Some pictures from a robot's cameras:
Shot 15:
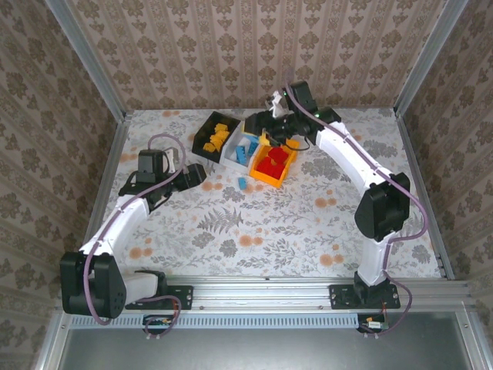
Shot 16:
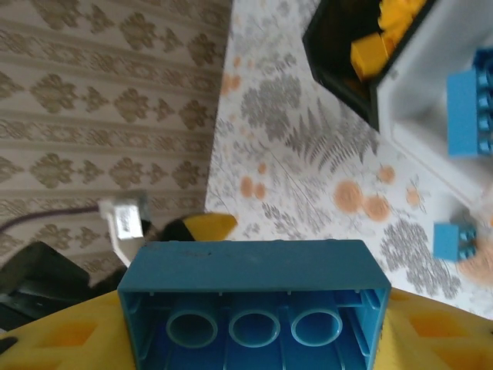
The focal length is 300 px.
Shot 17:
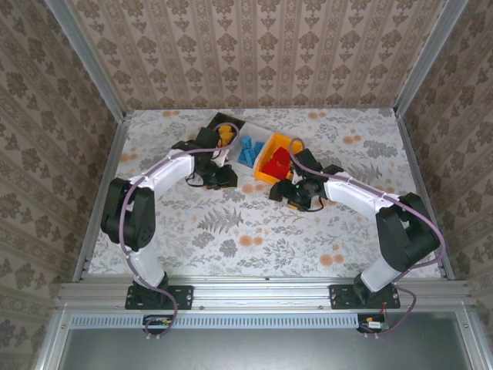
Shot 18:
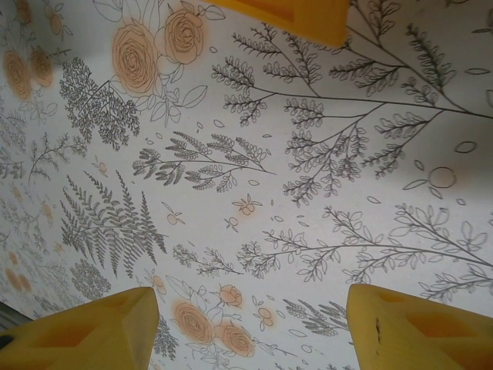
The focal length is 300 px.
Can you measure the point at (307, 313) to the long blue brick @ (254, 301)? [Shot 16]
1.3 cm
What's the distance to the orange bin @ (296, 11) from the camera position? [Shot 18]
9.1 cm
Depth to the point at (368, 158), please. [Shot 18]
12.9 cm
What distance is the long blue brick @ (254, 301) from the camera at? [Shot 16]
7.5 cm
